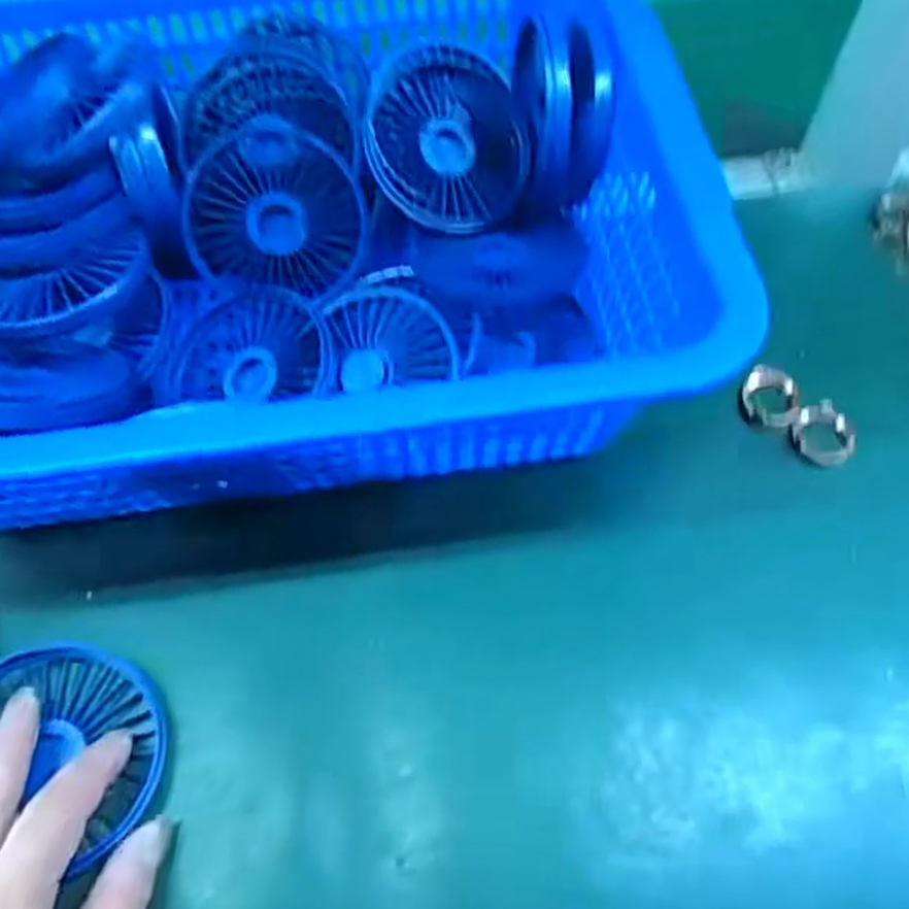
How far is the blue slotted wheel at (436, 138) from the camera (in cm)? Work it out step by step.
Edges: (448, 44), (448, 234)
Actual span: about 10.0 cm
Span in the image = 234 - 44 = 190 px
Focal length: about 820 px
Distance = focal length * actual span / span in the image = 820 * 10.0 / 190 = 43.2 cm
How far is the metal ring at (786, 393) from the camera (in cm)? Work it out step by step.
Edges: (768, 365), (768, 429)
Actual span: about 3.1 cm
Span in the image = 429 - 365 = 64 px
Distance = focal length * actual span / span in the image = 820 * 3.1 / 64 = 39.7 cm
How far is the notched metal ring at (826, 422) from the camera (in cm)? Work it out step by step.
Edges: (825, 399), (825, 468)
Actual span: about 3.3 cm
Span in the image = 468 - 399 = 69 px
Distance = focal length * actual span / span in the image = 820 * 3.3 / 69 = 39.2 cm
